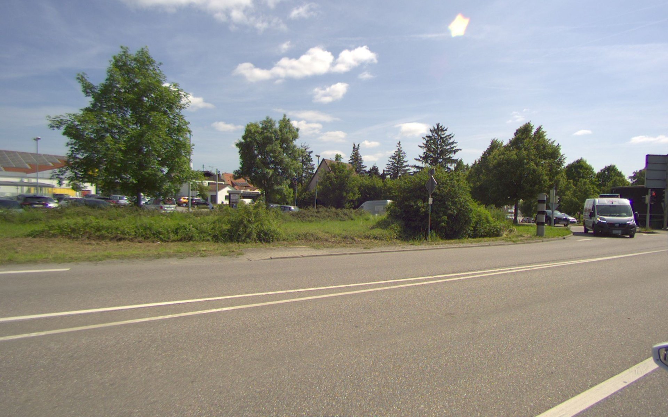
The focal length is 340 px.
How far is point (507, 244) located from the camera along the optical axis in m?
14.7

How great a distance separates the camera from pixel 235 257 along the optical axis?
9.70m

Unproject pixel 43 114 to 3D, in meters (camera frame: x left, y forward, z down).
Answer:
(14.69, 17.16, -4.66)

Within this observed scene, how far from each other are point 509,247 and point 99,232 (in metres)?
15.8

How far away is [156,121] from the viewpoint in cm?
1783

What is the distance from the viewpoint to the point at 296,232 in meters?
17.2

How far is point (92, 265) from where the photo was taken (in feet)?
26.4

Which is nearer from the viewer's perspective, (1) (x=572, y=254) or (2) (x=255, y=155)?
(1) (x=572, y=254)

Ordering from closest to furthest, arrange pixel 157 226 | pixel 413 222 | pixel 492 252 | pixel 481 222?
pixel 492 252 → pixel 157 226 → pixel 413 222 → pixel 481 222

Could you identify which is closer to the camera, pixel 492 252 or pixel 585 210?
pixel 492 252

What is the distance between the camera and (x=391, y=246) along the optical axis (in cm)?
1234

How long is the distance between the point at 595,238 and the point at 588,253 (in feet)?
25.4

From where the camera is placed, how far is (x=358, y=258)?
9.90 m

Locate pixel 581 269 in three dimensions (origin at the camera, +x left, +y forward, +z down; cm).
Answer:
(-625, 875, 144)

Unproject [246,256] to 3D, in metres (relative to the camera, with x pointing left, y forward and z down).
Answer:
(2.57, 9.76, 1.24)

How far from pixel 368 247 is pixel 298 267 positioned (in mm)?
4215

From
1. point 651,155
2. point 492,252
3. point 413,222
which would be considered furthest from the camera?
point 651,155

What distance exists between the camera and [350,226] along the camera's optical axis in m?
21.5

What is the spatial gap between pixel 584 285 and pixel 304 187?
55815mm

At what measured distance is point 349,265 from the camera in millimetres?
8753

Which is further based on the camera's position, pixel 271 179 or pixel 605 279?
pixel 271 179

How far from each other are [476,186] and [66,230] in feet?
120

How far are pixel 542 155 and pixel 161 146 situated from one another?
1336 inches
